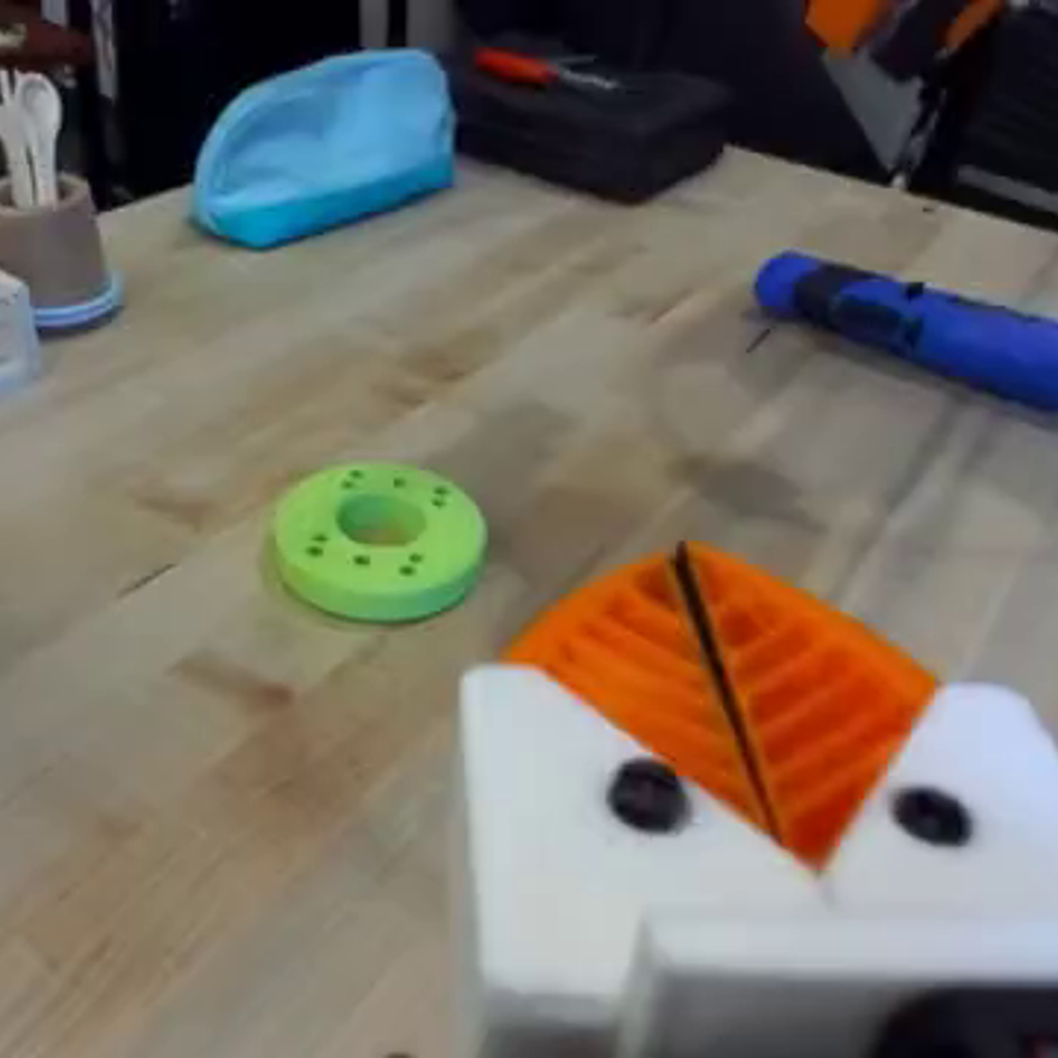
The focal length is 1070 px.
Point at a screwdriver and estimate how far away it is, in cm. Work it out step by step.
Pixel: (1009, 351)
Opposite edges: (948, 375), (973, 300)
Apparent size = sqrt((973 - 948)^2 + (375 - 300)^2) = 79 px
Actual size: about 4.2 cm
Depth = focal length * actual size / apparent size = 1070 * 4.2 / 79 = 56.9 cm
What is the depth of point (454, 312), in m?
0.645
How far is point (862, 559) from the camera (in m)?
0.476
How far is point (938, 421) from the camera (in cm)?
57.9
